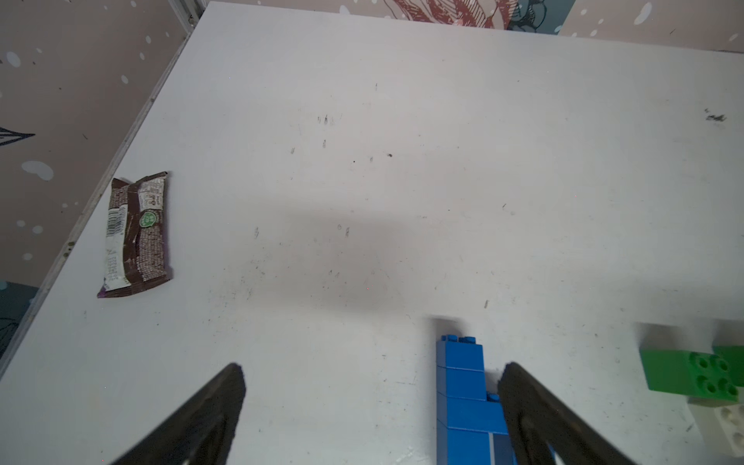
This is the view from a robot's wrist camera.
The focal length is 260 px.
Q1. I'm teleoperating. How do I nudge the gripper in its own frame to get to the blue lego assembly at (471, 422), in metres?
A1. right: 0.077 m, then down: 0.125 m, then forward: 0.051 m

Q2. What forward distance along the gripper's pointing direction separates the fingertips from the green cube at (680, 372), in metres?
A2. 0.079 m

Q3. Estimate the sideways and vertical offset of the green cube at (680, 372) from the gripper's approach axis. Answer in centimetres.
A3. right: 25.7 cm, then down: 11.0 cm

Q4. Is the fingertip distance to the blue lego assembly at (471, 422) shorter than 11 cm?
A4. no

